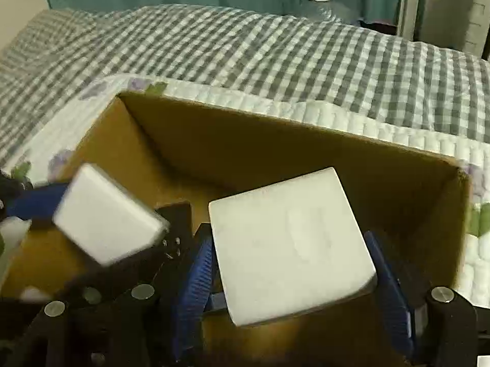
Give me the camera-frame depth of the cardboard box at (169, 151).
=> About 23.6 cm
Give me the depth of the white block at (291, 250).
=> About 10.0 cm
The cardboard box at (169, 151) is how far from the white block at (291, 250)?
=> About 16.9 cm
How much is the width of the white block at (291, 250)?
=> About 4.9 cm
